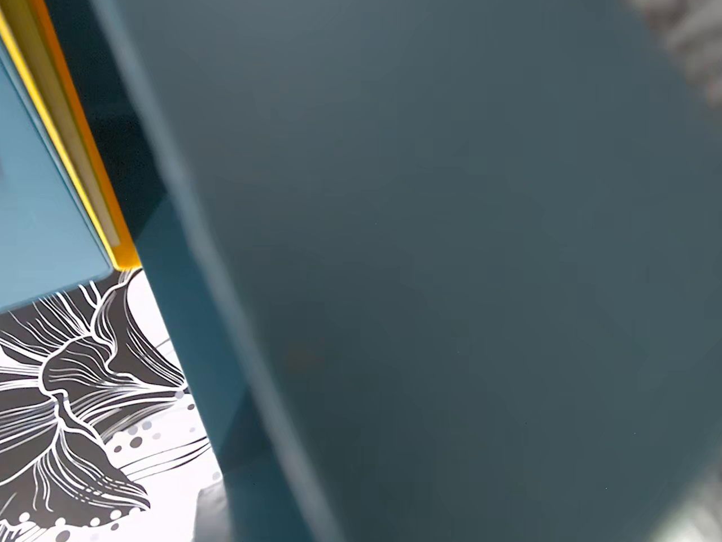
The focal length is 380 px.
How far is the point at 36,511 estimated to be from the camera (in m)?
0.46

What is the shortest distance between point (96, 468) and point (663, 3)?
66.8cm

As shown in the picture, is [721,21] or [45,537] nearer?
[721,21]

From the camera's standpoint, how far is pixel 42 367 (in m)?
0.49

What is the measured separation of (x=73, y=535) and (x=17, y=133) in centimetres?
60.4

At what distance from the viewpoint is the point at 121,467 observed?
0.51 metres

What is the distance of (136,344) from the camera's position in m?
0.55

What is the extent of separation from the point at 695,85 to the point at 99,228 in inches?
6.89

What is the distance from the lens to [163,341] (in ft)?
1.85

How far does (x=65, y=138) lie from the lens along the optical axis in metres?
0.10

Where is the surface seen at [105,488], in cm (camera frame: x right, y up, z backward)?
(-35.6, -28.2, -49.9)

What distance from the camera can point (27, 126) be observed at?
0.299ft

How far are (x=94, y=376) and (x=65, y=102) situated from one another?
0.55m

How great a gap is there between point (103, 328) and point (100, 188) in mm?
504

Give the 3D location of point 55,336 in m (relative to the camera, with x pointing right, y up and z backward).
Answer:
(-0.431, -0.086, -0.503)

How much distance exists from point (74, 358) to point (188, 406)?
17.0 centimetres

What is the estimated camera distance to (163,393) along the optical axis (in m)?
0.55

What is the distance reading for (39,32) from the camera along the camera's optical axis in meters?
0.08

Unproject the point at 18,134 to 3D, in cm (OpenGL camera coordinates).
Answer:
(-8.8, 3.2, -9.1)
